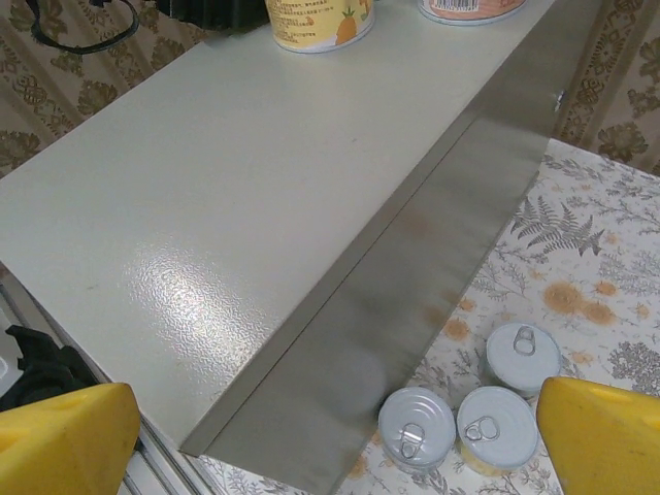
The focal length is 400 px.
Q1. How far must the end effector travel sideways and vertically to aim directly at the pineapple label at (307, 26)?
A1. left by 16 mm, then up by 92 mm

Q2. How far does the TCP still need to travel forward to reach the level of the pineapple label at (307, 26)?
A2. approx. 225 mm

Q3. Which way should I jog the tool to line it up with the silver-lidded can at (416, 420), left or right?
A3. right

Q4. Camera distance of the silver-lidded can at (416, 420)?
A4. approx. 396 mm

Q5. by how far is the silver-lidded can at (416, 420) above or below the gripper axis in the wrist cam image
A5. down by 251 mm

